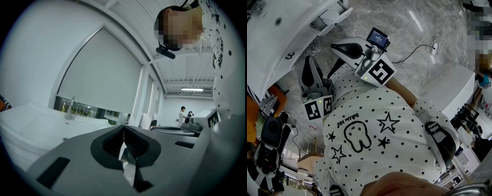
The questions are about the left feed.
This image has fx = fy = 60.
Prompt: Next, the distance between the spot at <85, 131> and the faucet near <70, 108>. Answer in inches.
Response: 11 inches

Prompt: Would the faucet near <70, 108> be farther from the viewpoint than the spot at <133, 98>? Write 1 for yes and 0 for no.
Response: 0

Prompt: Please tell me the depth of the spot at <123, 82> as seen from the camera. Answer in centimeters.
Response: 122 centimeters

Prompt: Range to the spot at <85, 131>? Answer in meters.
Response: 0.47 meters

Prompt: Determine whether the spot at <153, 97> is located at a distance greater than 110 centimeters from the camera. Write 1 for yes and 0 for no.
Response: 1

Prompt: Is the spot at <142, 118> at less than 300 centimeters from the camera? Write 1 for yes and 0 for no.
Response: 1

